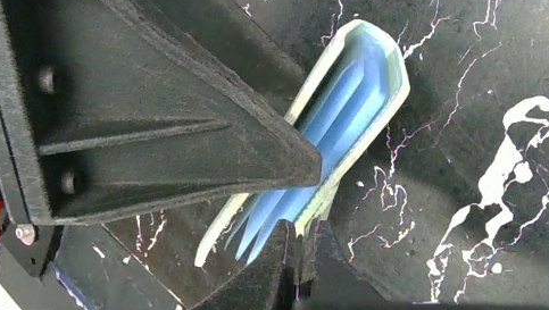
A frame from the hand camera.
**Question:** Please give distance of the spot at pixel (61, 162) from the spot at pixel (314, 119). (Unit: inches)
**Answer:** About 3.2 inches.

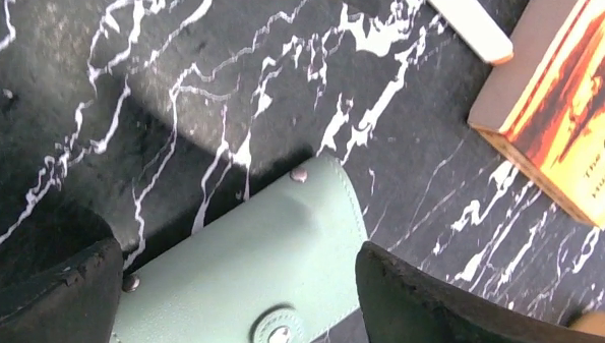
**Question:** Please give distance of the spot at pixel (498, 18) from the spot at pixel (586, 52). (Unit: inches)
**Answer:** About 2.0 inches.

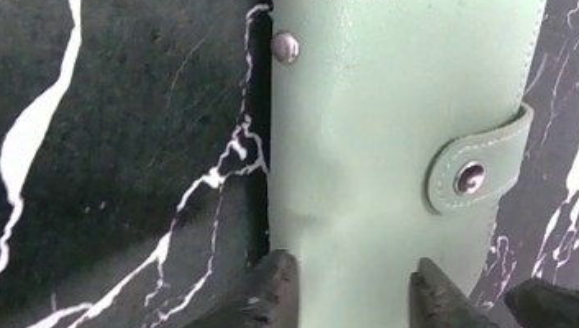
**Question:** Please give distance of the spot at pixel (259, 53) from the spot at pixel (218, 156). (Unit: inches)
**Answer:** About 1.0 inches.

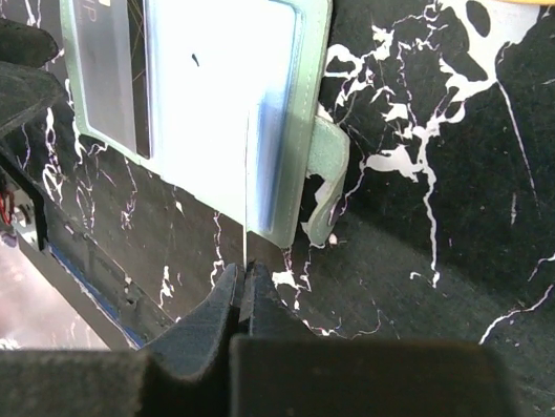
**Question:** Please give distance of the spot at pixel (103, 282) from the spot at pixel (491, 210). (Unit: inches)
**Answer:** About 12.1 inches.

